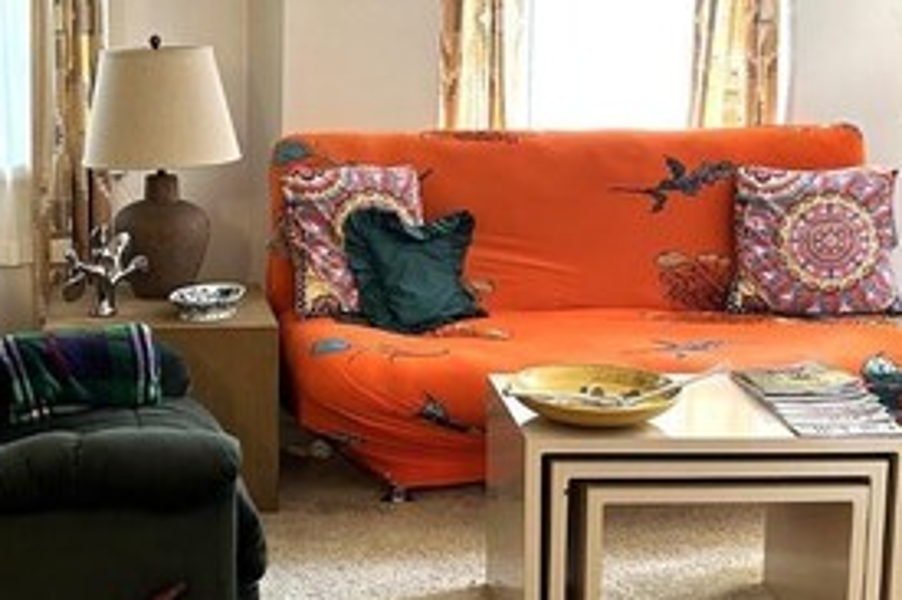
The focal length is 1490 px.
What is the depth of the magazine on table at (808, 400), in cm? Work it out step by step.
Endpoints: (733, 372), (901, 433)
Actual span ≈ 38.9 cm
Apparent span = √((901 − 733)² + (433 − 372)²) = 179 px
Distance = focal length × actual span ÷ apparent span = 1490 × 38.9 ÷ 179 = 323.8 cm
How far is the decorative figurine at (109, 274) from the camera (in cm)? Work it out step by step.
Endpoints: (65, 266), (147, 266)
Actual span ≈ 22.9 cm
Apparent span = 147 − 65 = 82 px
Distance = focal length × actual span ÷ apparent span = 1490 × 22.9 ÷ 82 = 416.1 cm
